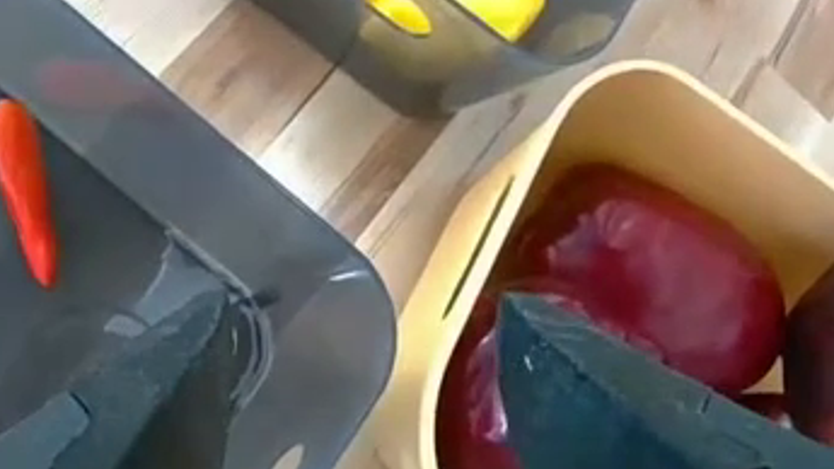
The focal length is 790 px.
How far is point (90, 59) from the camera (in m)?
0.19
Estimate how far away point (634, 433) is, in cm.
7.1
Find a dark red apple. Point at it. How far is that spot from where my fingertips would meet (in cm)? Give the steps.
Where the fingertips would meet: pixel (374, 335), depth ≈ 11.0 cm
Dark red apple: pixel (649, 259), depth ≈ 23.1 cm
Forward = object depth - fingertip depth = 23.1 - 11.0 = 12.1 cm
Right of the fingertips ≈ 9.3 cm
Down from the fingertips ≈ -0.1 cm
Distance = sqrt(forward^2 + right^2 + down^2) = sqrt(12.1^2 + 9.3^2 + (-0.1)^2) = 15.3 cm
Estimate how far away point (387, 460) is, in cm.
24.4
